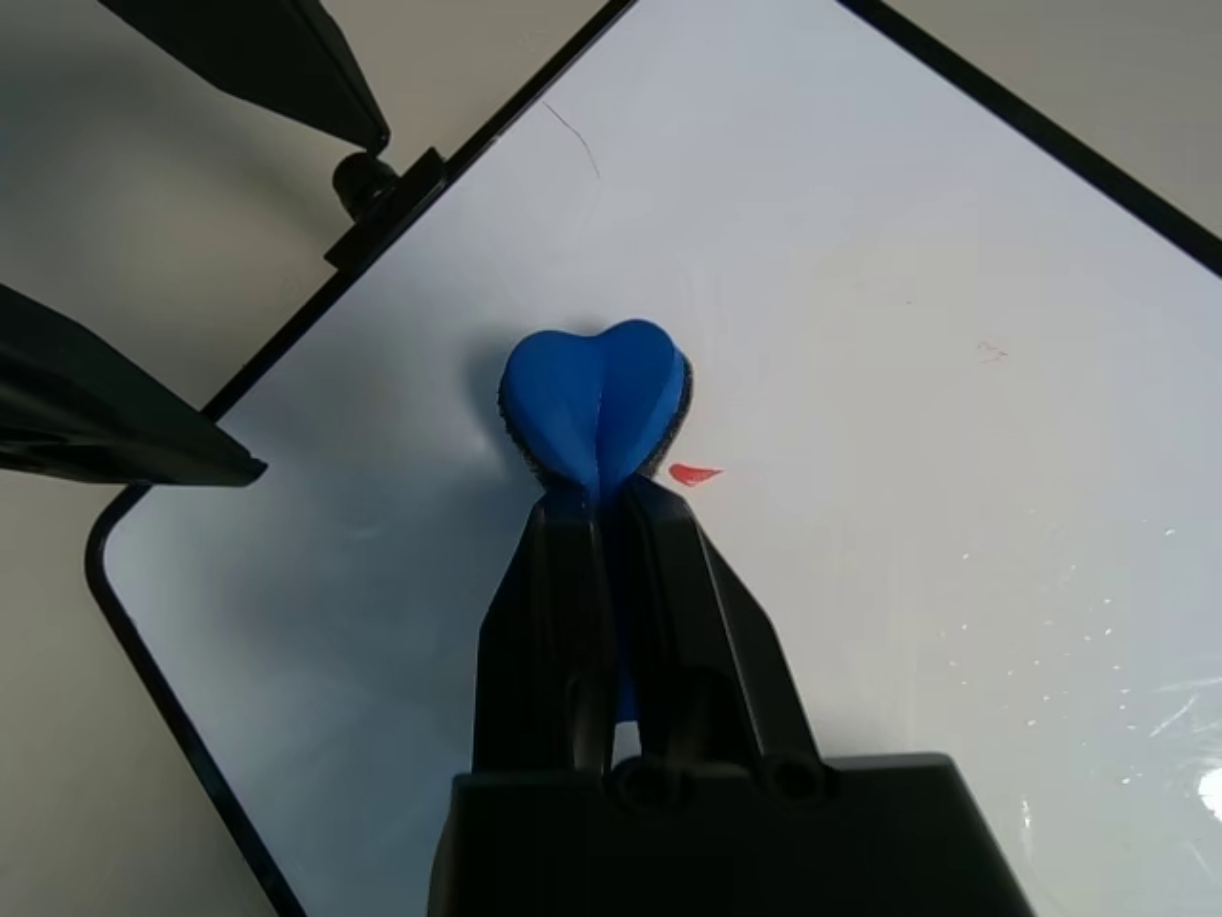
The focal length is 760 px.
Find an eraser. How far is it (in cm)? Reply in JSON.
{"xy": [598, 392], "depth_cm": 14.1}
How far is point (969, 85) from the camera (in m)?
0.180
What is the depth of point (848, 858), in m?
0.063
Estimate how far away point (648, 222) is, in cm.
18.5
